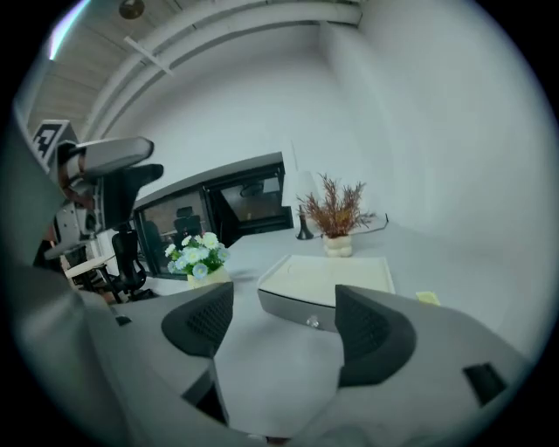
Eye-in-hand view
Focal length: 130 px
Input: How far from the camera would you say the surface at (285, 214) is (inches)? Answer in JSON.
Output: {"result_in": 49.9}
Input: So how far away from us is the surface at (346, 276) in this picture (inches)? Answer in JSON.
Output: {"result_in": 8.8}
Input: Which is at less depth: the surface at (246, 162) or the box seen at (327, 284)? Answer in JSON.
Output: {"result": "box seen at (327, 284)"}
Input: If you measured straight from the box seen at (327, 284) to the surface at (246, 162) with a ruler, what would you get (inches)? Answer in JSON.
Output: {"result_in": 42.8}
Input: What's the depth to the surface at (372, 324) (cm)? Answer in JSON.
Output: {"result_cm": 4.6}
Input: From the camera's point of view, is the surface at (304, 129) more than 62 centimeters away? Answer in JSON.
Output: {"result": true}
